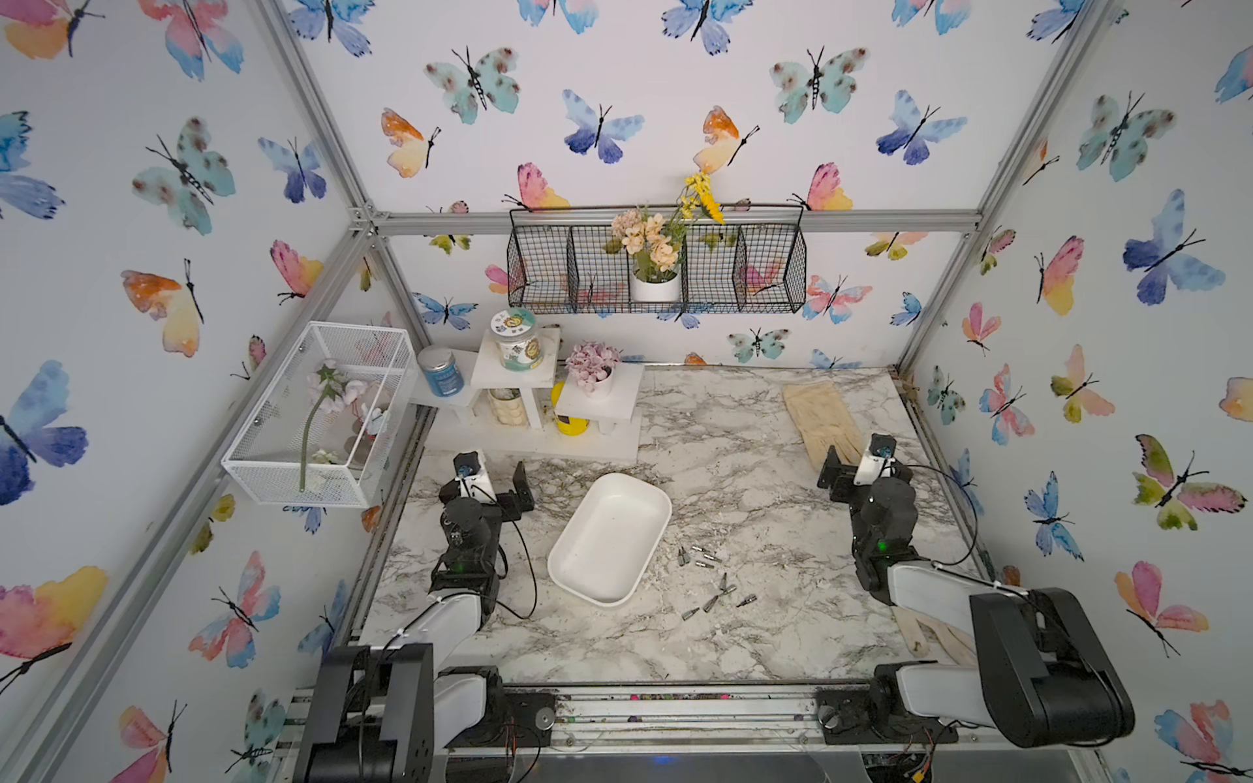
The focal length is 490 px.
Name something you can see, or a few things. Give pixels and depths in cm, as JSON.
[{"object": "beige jar under shelf", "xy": [508, 408], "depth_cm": 105.9}, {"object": "yellow round object", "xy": [573, 427], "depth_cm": 105.9}, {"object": "white stepped display shelf", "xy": [539, 410], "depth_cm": 104.6}, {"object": "white wire mesh basket", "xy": [326, 414], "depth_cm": 75.7}, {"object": "artificial flower stem", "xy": [333, 393], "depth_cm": 75.9}, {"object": "white pot with flowers", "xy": [654, 240], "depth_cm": 82.7}]
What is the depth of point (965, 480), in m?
1.046
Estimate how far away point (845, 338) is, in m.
1.179
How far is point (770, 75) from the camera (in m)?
0.793
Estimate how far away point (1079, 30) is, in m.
0.727
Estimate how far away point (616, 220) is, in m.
0.908
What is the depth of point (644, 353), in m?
1.265
